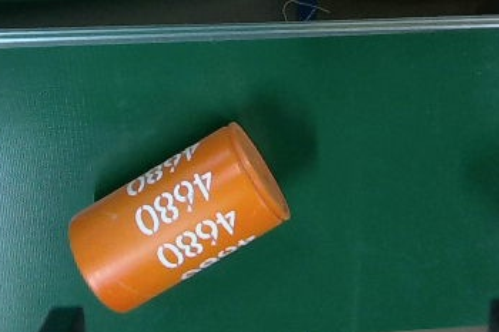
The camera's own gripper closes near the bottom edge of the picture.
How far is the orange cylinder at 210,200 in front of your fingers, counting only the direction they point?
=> 9.1 cm
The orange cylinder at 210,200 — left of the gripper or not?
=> yes
